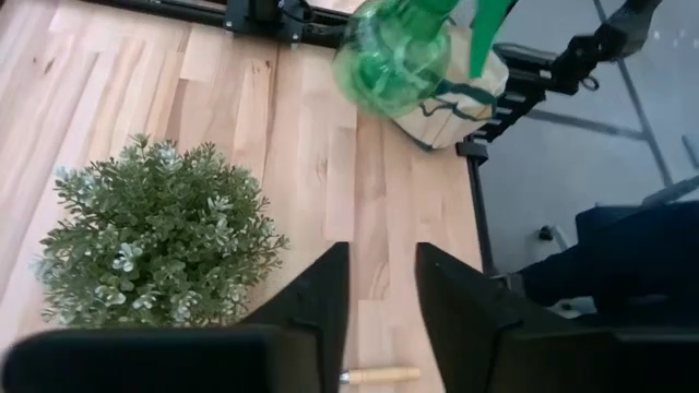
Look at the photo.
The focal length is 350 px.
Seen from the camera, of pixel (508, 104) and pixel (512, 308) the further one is pixel (508, 104).
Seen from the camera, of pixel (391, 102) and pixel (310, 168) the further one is pixel (310, 168).
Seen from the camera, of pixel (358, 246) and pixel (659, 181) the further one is pixel (659, 181).
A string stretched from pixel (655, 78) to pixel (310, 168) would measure 3.036 metres.
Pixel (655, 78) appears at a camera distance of 2.460 metres.
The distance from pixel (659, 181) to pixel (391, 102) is 2.465 metres.
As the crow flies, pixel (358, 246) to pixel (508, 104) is 0.500 metres.
